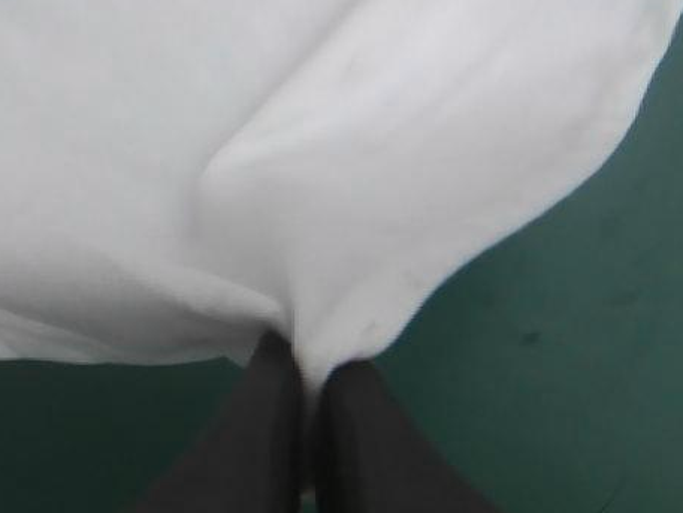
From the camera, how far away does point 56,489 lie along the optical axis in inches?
11.00

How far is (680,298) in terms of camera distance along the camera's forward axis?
253 mm

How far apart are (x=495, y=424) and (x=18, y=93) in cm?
19.9

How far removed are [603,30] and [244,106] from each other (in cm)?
11.6

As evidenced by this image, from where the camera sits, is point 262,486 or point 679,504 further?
point 679,504

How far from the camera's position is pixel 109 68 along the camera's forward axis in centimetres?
24.1

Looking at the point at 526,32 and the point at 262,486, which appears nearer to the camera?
the point at 262,486

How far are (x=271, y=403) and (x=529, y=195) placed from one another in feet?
0.56

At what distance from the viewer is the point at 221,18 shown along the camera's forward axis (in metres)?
0.23

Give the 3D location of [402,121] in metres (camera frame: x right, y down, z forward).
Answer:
(0.019, -0.042, 0.231)

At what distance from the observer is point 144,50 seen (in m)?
0.24

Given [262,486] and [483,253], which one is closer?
[262,486]

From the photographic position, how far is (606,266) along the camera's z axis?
25.2 centimetres

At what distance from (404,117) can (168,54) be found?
0.267ft

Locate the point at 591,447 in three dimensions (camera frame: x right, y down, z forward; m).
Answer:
(0.085, 0.065, 0.266)

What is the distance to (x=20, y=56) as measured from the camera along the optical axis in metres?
0.24

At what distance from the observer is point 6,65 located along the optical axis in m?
0.24

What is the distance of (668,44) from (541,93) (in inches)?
1.63

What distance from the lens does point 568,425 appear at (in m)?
0.27

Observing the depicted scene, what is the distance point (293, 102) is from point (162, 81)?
47mm

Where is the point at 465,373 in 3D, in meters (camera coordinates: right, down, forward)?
(0.043, 0.040, 0.263)
